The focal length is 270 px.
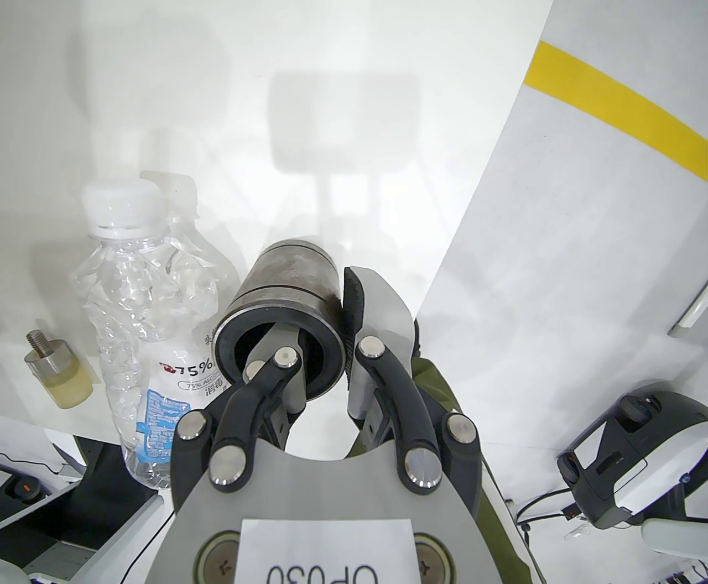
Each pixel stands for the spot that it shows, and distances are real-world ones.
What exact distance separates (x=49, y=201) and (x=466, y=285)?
88.7 cm

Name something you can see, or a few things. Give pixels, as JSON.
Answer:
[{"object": "crushed clear plastic bottle", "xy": [137, 308]}, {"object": "dark metal cylinder sleeve", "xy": [289, 292]}]

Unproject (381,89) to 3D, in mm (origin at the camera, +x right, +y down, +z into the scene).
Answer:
(21, -87, 109)

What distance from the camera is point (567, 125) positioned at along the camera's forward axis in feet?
1.97

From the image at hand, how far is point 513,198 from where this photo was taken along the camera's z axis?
2.274 feet

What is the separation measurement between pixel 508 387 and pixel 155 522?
3.919ft

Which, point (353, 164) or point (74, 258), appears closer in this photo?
point (353, 164)

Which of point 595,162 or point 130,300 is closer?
point 130,300

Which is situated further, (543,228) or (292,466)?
(543,228)

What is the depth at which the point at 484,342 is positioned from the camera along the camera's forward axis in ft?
3.00

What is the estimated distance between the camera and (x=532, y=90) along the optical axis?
0.57m

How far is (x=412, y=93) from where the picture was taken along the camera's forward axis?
0.359 feet

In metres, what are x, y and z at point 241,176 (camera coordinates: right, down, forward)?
(-0.045, -0.055, 0.127)

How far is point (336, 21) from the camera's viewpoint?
98mm

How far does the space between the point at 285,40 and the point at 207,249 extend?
0.10m

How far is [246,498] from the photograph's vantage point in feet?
0.18

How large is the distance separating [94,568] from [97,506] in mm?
253

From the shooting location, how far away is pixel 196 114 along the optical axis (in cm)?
11.5
